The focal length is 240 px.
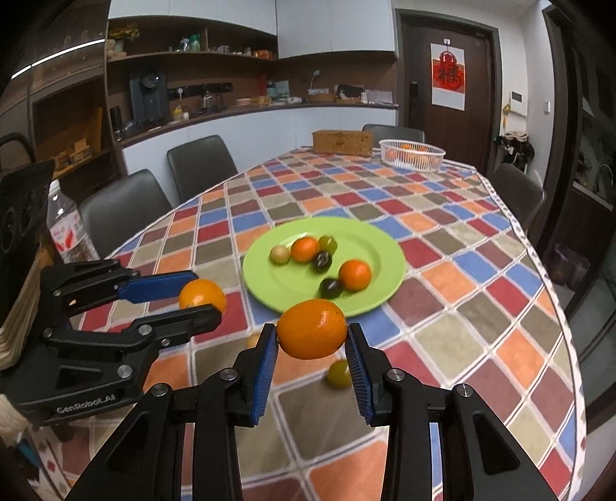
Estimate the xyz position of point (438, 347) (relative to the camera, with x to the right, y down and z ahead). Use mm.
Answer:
(134, 86, 217)

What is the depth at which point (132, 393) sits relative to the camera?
6.4cm

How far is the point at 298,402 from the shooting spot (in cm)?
18.4

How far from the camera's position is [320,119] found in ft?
5.847

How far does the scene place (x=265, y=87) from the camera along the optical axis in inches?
74.61

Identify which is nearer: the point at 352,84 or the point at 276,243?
the point at 276,243

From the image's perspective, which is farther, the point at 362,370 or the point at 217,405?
the point at 362,370

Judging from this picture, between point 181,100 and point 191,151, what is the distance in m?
0.701

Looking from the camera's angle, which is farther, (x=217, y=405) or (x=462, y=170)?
(x=462, y=170)

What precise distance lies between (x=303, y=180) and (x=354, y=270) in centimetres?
45.6

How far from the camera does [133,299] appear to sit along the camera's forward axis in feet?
0.417

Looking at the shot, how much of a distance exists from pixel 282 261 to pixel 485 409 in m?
0.293

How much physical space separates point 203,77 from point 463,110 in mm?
2293

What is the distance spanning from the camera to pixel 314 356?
0.111 m

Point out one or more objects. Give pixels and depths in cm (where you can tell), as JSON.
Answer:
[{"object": "green plate", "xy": [381, 254], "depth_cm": 32.4}, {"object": "plastic water bottle", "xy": [66, 227]}, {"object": "wicker box", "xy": [342, 143], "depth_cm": 89.3}, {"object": "white basket", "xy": [411, 153], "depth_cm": 71.4}, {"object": "green grape", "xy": [339, 373], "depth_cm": 18.5}]

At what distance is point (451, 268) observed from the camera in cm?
31.6

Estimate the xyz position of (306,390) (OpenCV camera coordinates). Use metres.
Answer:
(-0.005, 0.112, 0.193)

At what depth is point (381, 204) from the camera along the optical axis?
19.48 inches
